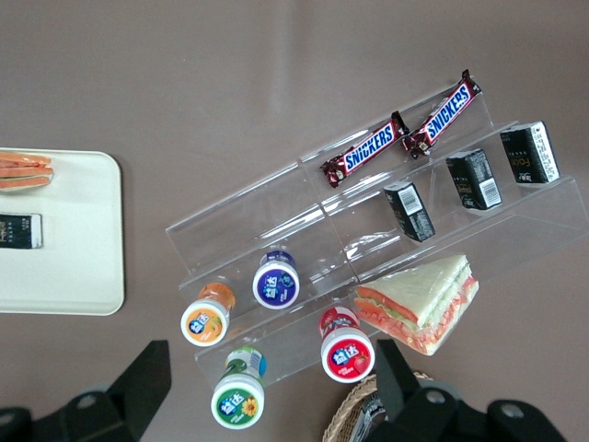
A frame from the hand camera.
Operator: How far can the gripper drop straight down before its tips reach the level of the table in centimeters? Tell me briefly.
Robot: The tips are 42.5 centimetres up.
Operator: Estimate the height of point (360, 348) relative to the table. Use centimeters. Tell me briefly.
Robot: Its height is 22.9 centimetres.
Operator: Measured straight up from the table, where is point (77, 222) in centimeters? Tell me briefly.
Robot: It's 0.0 centimetres up.
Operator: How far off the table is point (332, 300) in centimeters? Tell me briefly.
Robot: It's 15.0 centimetres up.
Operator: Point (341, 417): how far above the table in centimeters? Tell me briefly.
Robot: It's 4.1 centimetres up.
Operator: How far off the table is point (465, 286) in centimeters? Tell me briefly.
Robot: It's 17.5 centimetres up.
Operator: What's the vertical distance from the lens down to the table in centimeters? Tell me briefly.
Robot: The camera is at 57.1 centimetres.
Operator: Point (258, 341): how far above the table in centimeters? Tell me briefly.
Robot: Its height is 14.7 centimetres.
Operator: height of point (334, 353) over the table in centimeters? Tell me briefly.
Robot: Its height is 22.9 centimetres.
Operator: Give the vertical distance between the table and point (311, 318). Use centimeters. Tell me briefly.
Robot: Its height is 14.7 centimetres.
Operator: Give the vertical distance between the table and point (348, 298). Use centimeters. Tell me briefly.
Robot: It's 15.1 centimetres up.
